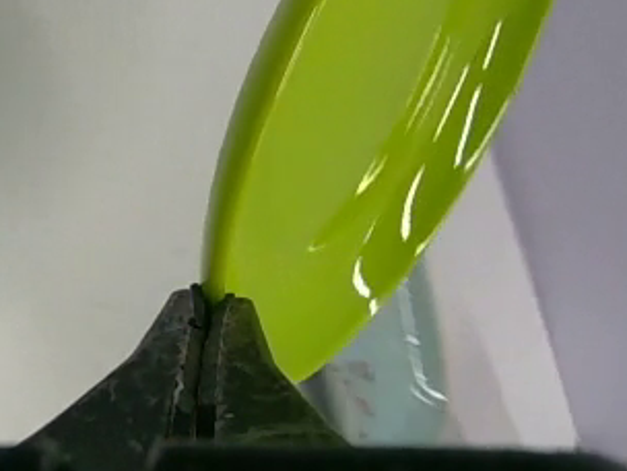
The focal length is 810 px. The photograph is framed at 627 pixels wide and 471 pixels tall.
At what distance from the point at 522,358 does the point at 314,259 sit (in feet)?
2.07

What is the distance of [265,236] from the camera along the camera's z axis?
175mm

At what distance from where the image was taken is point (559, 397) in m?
0.90

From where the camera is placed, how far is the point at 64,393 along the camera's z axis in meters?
0.31

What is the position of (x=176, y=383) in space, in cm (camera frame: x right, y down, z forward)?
(-1.7, 1.8, 9.9)

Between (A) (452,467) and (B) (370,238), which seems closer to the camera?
(A) (452,467)

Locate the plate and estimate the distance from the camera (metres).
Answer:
(405, 71), 0.202 metres

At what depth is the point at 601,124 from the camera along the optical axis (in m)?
0.67

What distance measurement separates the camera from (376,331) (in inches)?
20.24

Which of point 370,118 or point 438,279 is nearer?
point 370,118

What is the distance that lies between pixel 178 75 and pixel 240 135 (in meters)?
0.25

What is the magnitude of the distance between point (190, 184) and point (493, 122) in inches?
6.92

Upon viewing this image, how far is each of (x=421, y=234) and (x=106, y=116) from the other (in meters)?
0.16

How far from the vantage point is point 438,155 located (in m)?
0.23

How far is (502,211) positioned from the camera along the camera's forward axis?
0.74 metres

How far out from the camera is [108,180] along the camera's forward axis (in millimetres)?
329

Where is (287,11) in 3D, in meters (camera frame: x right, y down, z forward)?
(-0.004, -0.037, 0.132)

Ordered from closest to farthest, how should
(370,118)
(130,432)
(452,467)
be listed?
1. (452,467)
2. (130,432)
3. (370,118)
